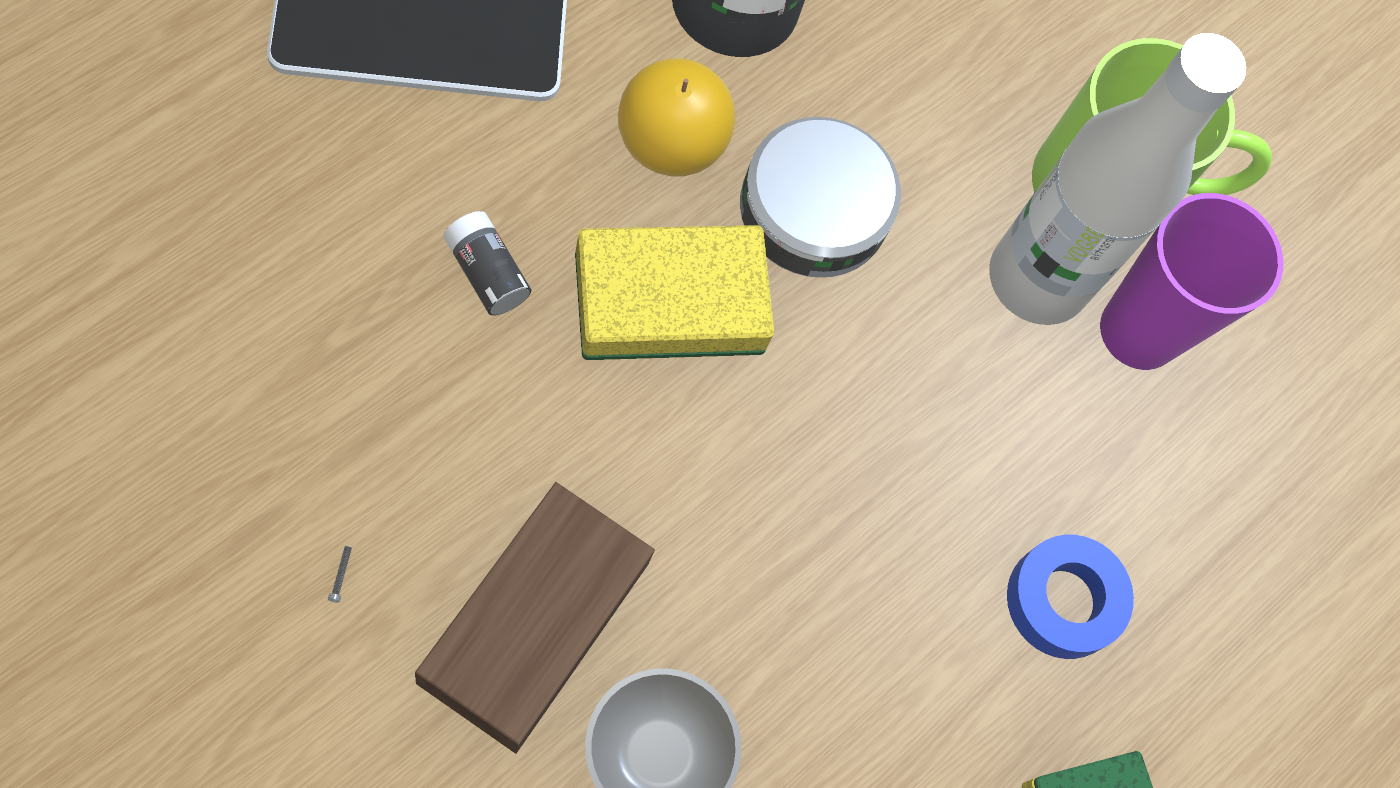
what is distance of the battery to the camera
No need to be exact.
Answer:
It's roughly 88 cm from the lens.
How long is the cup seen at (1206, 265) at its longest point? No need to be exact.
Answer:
I make the cup seen at (1206, 265) about 11 cm.
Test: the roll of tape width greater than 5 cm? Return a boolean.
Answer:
true
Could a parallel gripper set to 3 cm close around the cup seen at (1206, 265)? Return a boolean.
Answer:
false
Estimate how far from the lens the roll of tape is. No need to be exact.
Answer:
88 cm from the camera.
